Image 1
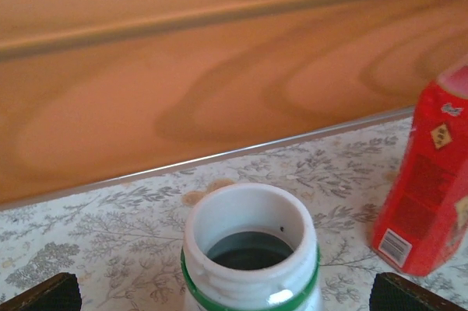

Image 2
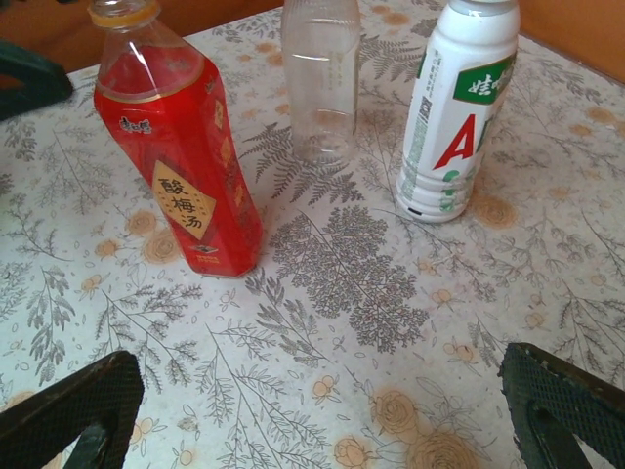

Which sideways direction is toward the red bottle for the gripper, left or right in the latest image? left
